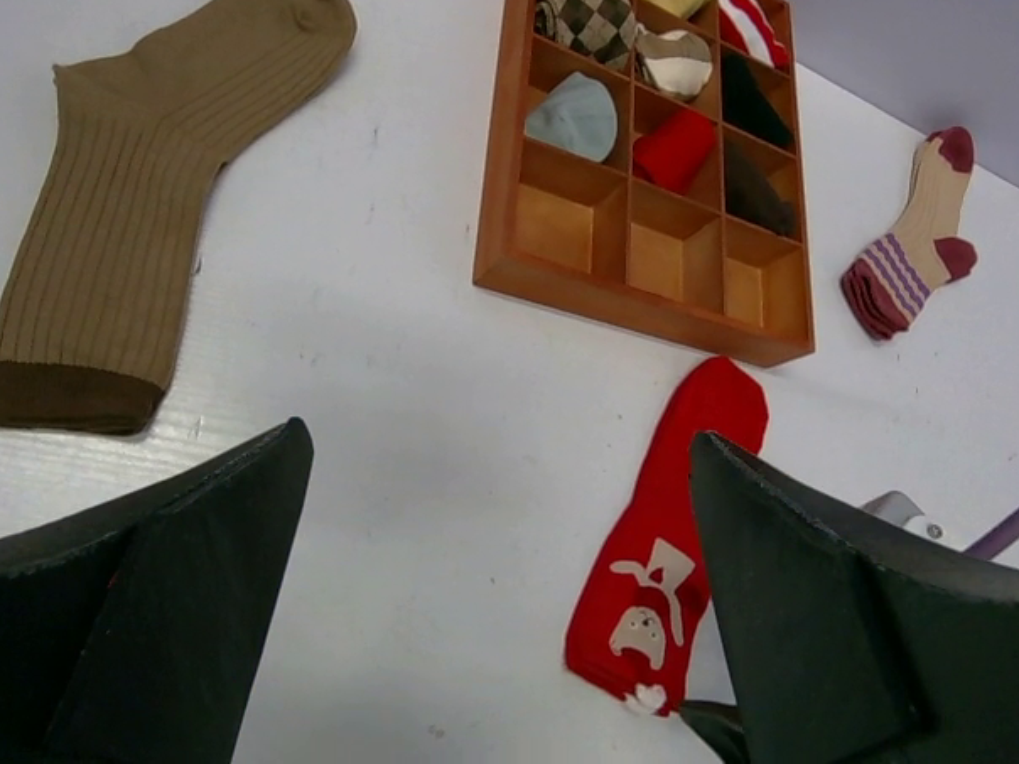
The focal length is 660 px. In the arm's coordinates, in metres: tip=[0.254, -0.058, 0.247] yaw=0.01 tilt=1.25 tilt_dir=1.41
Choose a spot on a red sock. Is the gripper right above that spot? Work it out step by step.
Red sock: at (645, 599)
Where the gripper would land: (306, 523)
Offset right in the image ≈ 0.211 m
Offset up in the image ≈ -0.037 m
Image right, in the arm's axes = (cos(yaw), sin(yaw)) = (cos(0.01), sin(0.01)) = (1.000, 0.010)
Image up, in the arm's axes = (-sin(yaw), cos(yaw)) = (-0.010, 1.000)
Move = offset right · image right + offset up · image up = 0.211 · (1.000, 0.010) + (-0.037) · (-0.010, 1.000) = (0.211, -0.035) m
Goal = tip + move = (0.254, -0.058) + (0.211, -0.035) = (0.465, -0.093) m
Length of the move = √(0.211² + (-0.035)²) = 0.214 m
Lined up (within 0.02 m)? 0.214 ≥ 0.02, so no
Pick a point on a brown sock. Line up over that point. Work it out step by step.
Brown sock: at (157, 115)
Where the gripper would land: (306, 523)
Offset right in the image ≈ -0.107 m
Offset up in the image ≈ 0.211 m
Image right, in the arm's axes = (cos(yaw), sin(yaw)) = (cos(0.01), sin(0.01)) = (1.000, 0.010)
Image up, in the arm's axes = (-sin(yaw), cos(yaw)) = (-0.010, 1.000)
Move = offset right · image right + offset up · image up = -0.107 · (1.000, 0.010) + 0.211 · (-0.010, 1.000) = (-0.109, 0.210) m
Goal = tip + move = (0.254, -0.058) + (-0.109, 0.210) = (0.145, 0.152) m
Length of the move = √((-0.109)² + 0.210²) = 0.237 m
Lined up to begin with (within 0.02 m)? 0.237 ≥ 0.02, so no
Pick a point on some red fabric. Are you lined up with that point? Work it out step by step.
Red fabric: at (667, 156)
Where the gripper would land: (306, 523)
Offset right in the image ≈ 0.213 m
Offset up in the image ≈ 0.268 m
Image right, in the arm's axes = (cos(yaw), sin(yaw)) = (cos(0.01), sin(0.01)) = (1.000, 0.010)
Image up, in the arm's axes = (-sin(yaw), cos(yaw)) = (-0.010, 1.000)
Move = offset right · image right + offset up · image up = 0.213 · (1.000, 0.010) + 0.268 · (-0.010, 1.000) = (0.210, 0.270) m
Goal = tip + move = (0.254, -0.058) + (0.210, 0.270) = (0.464, 0.212) m
Length of the move = √(0.210² + 0.270²) = 0.342 m
Lined up (within 0.02 m)? 0.342 ≥ 0.02, so no
